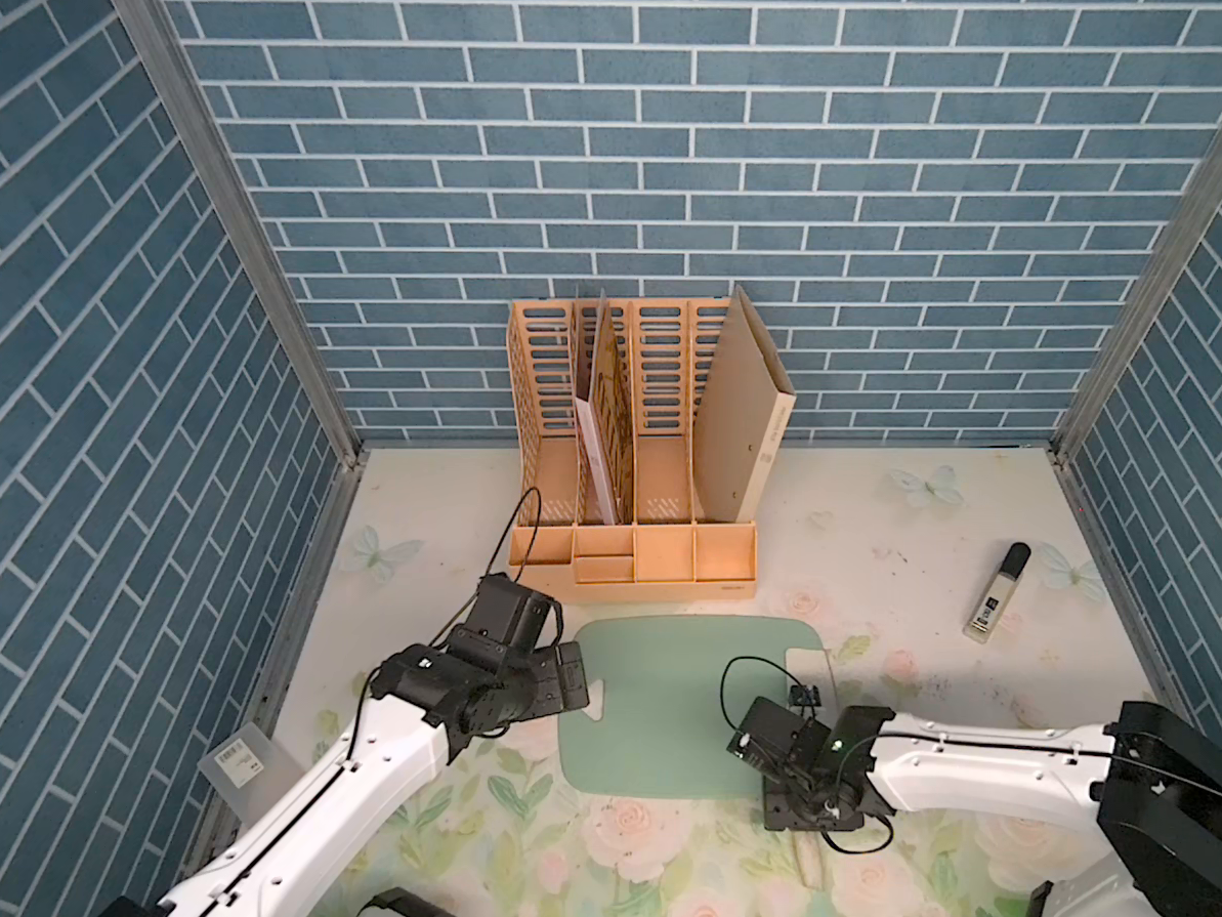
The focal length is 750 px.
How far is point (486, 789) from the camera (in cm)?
88.0
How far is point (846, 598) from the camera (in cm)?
105.2
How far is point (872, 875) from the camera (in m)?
0.82
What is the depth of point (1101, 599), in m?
1.06
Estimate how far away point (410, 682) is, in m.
0.56
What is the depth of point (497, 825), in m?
0.85
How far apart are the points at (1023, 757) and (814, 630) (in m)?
0.51
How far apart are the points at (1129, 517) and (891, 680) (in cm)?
46.8
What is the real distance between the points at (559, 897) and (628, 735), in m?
0.19
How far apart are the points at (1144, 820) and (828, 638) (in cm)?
57.5
